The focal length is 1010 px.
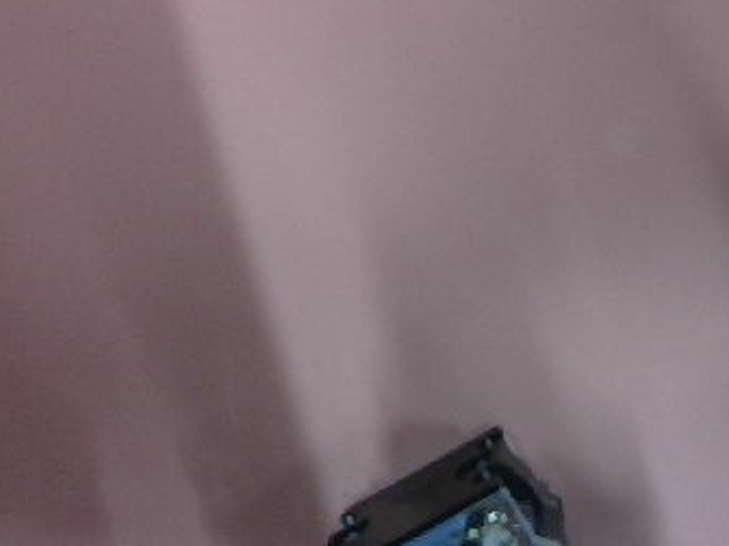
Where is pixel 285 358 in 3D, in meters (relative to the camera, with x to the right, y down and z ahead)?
(-0.013, 0.014, 0.174)

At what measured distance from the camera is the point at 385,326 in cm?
17.1

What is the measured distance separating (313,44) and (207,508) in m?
0.082

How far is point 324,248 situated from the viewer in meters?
0.169

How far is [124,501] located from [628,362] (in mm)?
90

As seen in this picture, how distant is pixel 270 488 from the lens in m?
0.178

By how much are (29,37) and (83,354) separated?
52mm

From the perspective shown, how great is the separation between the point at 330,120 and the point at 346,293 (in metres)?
0.029

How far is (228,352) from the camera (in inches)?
6.86

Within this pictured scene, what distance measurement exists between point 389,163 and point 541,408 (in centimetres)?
4.9

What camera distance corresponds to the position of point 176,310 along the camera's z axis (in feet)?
0.570

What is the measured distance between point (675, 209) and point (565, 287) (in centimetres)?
2.2

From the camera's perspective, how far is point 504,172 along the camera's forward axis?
164 mm

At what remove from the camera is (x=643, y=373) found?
0.553 feet

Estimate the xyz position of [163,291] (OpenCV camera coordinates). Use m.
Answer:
(-0.033, 0.003, 0.173)

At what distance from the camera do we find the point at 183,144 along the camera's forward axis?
6.61 inches

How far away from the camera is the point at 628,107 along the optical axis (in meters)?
0.160

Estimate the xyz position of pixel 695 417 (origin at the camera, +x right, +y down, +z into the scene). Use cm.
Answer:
(5.7, 2.5, 16.9)
